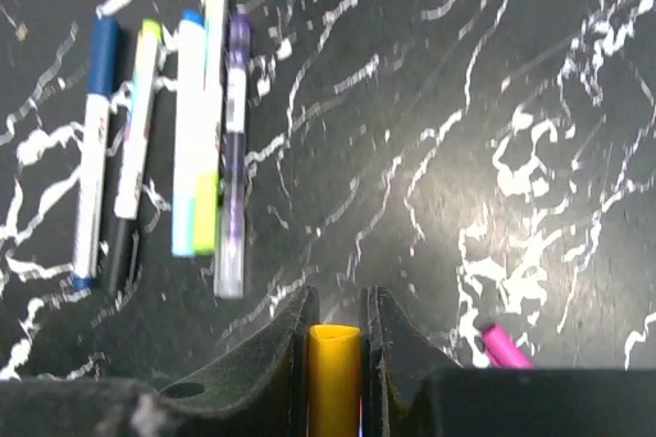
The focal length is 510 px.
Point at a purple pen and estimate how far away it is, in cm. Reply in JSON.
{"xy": [229, 269], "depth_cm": 25.1}
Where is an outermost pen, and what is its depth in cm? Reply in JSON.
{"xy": [106, 30], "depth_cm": 25.8}
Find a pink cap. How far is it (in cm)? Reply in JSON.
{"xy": [502, 353], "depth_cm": 23.7}
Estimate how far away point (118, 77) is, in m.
0.266
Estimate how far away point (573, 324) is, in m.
0.243
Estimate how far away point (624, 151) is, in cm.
24.2
